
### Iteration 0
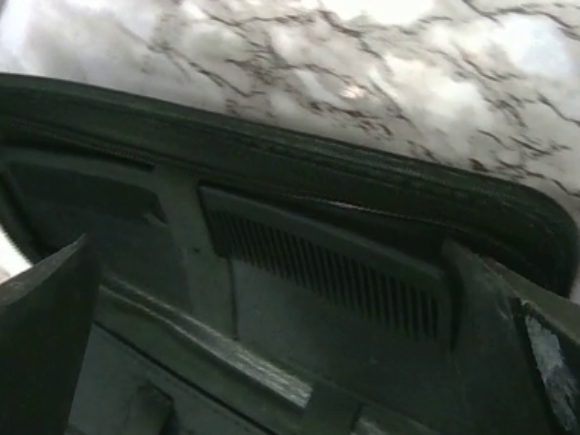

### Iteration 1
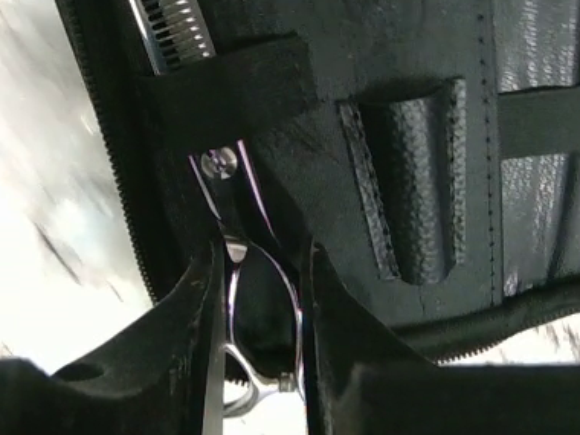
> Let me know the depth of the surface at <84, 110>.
14.0 cm.
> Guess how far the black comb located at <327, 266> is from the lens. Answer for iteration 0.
It's 17.5 cm away.
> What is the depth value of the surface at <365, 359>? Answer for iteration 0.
Estimated at 19.6 cm.
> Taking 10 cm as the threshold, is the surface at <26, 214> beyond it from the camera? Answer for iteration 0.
yes
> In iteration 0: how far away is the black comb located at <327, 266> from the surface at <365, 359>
Just about 4.0 cm.
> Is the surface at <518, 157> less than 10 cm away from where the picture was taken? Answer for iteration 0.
no
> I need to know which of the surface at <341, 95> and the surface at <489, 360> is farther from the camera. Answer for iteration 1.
The surface at <489, 360> is deeper.
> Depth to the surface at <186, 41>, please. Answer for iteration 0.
21.4 cm.
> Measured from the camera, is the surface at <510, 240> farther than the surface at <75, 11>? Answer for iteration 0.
no
